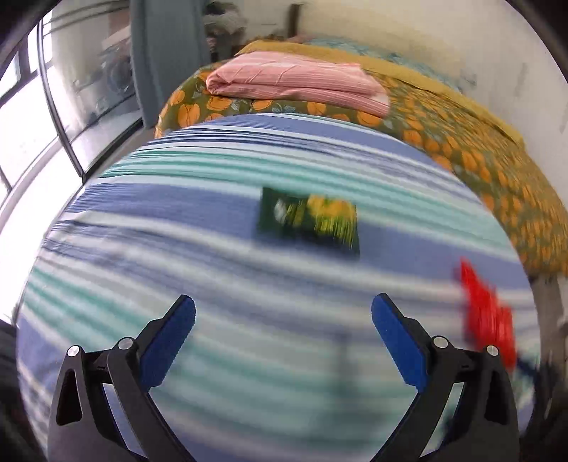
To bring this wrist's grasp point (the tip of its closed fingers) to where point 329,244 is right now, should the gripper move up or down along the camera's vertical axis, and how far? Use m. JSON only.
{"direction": "up", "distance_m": 0.030}

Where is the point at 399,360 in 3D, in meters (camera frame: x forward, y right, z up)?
(0.072, 0.050, -0.052)

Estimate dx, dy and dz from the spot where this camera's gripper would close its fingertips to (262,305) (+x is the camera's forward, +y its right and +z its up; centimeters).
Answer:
(1.2, -1.3, -1.0)

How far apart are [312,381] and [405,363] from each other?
68 millimetres

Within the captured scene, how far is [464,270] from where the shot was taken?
157 mm

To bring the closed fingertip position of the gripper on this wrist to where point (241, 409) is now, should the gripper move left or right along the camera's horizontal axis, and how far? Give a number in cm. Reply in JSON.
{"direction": "left", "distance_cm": 2.5}

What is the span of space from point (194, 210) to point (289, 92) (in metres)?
0.290

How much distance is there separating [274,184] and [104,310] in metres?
0.197

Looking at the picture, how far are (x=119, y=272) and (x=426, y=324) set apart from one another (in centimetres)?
25.6

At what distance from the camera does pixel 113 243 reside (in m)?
0.161

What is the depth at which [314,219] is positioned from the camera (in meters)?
0.168

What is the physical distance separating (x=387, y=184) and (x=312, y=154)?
0.098m

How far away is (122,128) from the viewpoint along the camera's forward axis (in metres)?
1.155

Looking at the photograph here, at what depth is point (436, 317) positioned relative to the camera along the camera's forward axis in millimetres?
138

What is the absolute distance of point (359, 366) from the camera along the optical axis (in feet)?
0.392

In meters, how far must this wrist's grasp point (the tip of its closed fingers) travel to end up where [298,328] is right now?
0.027

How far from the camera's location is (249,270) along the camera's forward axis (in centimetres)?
15.7

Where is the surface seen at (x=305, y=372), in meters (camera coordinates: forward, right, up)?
(0.117, 0.014, -0.083)

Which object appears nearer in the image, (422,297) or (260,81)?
(422,297)

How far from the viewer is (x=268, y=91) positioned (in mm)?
331

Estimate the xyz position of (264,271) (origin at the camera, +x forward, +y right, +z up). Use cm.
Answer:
(15.7, -1.3, -2.4)

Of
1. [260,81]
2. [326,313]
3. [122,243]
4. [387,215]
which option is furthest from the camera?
[260,81]

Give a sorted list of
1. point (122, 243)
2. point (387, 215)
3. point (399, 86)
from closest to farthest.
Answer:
1. point (122, 243)
2. point (387, 215)
3. point (399, 86)

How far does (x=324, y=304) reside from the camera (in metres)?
0.145

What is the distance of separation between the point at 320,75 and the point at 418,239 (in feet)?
1.059

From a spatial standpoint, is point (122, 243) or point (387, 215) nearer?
point (122, 243)

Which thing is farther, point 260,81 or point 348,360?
point 260,81
